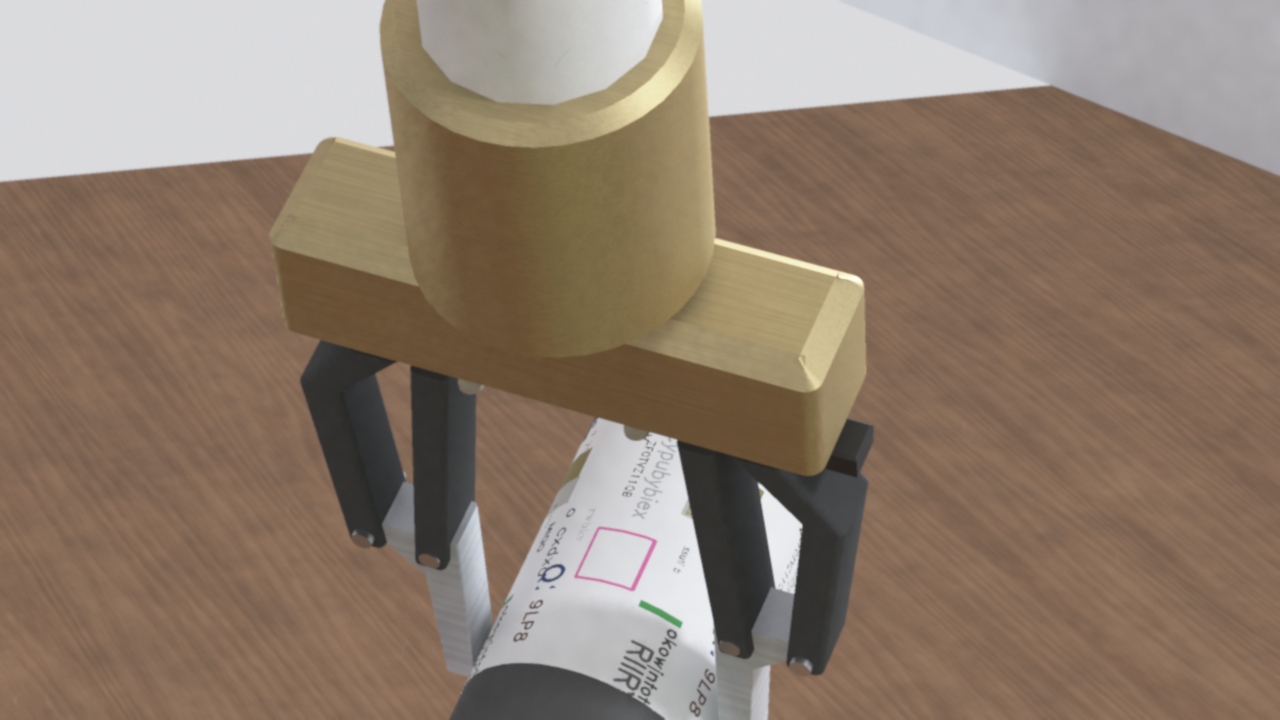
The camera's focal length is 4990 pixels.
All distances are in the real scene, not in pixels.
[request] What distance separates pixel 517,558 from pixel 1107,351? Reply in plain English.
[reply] The segment joining pixel 517,558 and pixel 1107,351 has a length of 0.72 meters.
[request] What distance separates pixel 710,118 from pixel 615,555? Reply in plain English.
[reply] The segment joining pixel 710,118 and pixel 615,555 has a length of 4.03 meters.
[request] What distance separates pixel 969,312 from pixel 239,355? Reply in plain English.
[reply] The segment joining pixel 969,312 and pixel 239,355 has a length of 0.67 meters.
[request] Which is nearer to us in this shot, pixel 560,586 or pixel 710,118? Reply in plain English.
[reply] Of the two, pixel 560,586 and pixel 710,118, the one nearest the camera is pixel 560,586.
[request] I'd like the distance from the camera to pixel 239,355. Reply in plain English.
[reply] The camera is separated from pixel 239,355 by 4.38 meters.
